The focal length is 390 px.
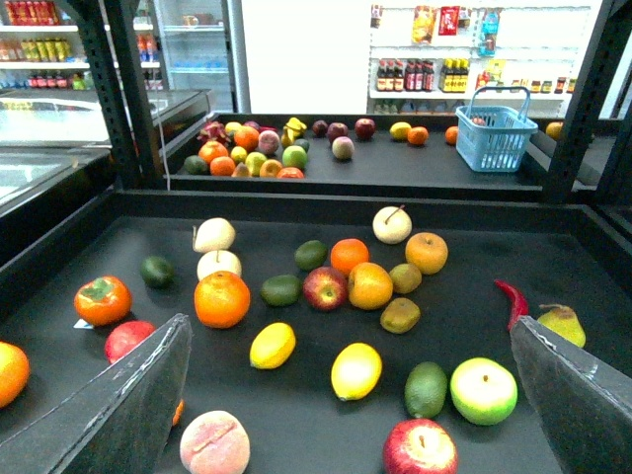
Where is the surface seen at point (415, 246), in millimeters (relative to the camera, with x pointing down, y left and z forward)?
(10, -203, 807)

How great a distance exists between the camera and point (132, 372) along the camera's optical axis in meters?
0.08

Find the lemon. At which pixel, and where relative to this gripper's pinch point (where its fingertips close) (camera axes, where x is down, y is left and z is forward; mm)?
[356,370], offset (155, -48, 439)

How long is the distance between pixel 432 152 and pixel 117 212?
111.6 centimetres

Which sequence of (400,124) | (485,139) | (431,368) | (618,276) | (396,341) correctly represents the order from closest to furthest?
(431,368)
(396,341)
(618,276)
(485,139)
(400,124)

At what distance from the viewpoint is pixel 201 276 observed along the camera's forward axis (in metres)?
0.73

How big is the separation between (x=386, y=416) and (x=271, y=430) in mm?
158

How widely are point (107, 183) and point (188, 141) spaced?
0.50 metres

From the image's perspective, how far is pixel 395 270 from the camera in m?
0.77

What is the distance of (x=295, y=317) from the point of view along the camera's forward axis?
701mm

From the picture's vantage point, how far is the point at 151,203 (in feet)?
3.29

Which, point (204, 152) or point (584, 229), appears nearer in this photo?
point (584, 229)

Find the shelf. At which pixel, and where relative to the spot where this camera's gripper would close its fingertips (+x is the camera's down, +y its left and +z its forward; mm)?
[346,202], offset (-118, -66, 875)

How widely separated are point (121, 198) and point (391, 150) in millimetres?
990

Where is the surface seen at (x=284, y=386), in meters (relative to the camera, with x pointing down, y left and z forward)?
(0.214, 0.046, 0.580)

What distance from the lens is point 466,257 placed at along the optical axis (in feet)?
2.81

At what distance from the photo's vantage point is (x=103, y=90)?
0.89 meters

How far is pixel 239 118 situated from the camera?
184.6 cm

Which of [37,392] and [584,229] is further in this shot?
[584,229]
